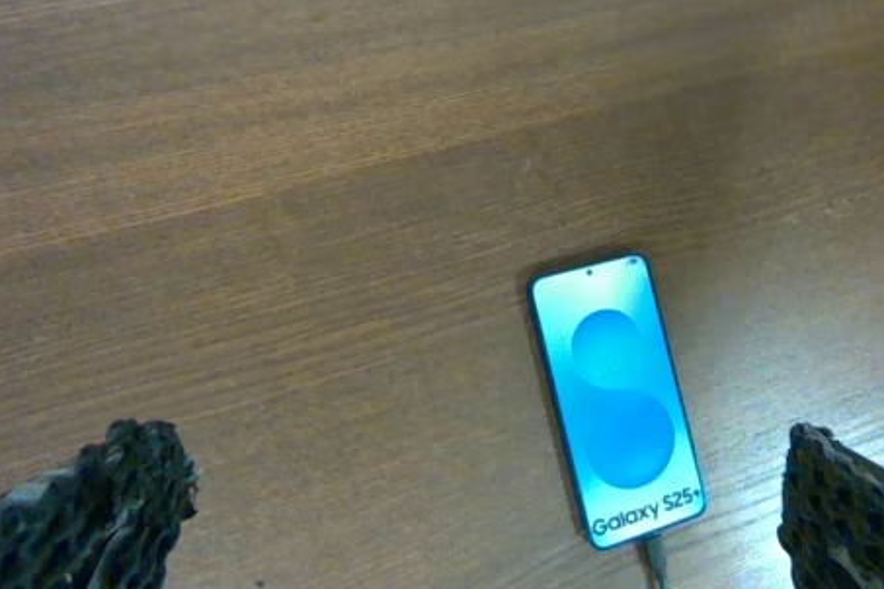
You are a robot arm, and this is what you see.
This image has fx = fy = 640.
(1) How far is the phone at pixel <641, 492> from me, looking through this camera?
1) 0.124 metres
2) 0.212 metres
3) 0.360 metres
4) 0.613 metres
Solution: 3)
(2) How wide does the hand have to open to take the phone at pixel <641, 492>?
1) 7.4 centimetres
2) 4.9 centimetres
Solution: 1)
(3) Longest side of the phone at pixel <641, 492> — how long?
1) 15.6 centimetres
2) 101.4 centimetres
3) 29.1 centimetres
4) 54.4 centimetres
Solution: 1)
